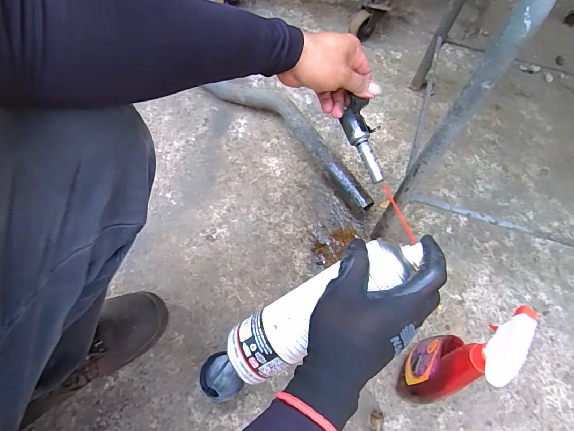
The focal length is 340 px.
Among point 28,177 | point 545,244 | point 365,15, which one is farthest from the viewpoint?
point 365,15

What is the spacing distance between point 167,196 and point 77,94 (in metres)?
0.460

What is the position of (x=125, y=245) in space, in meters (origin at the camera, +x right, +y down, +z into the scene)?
(-0.151, 0.029, 0.318)

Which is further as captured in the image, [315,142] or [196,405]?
[315,142]

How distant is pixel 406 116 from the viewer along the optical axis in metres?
0.807

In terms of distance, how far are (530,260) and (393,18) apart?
71.1 centimetres

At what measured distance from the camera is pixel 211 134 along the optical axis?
29.70 inches

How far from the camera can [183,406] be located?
1.668ft

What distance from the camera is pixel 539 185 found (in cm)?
74.1

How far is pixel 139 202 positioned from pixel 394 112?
680mm

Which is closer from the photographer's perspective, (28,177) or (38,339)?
(28,177)

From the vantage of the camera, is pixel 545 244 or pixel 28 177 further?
pixel 545 244

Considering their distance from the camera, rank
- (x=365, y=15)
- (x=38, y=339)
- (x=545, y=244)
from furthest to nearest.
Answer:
(x=365, y=15)
(x=545, y=244)
(x=38, y=339)

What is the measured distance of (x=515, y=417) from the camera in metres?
0.522

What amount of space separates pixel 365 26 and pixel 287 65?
631 mm

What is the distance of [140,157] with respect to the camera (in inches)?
11.40

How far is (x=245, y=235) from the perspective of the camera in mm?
642

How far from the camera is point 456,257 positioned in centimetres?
64.4

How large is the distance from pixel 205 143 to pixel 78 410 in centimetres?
52.2

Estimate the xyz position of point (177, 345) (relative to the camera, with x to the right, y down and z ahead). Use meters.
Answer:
(-0.177, 0.210, 0.549)

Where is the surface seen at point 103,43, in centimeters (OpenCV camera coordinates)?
(-11.7, -10.9, 21.5)

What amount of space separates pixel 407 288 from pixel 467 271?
42.2 cm

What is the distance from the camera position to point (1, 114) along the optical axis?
9.27 inches
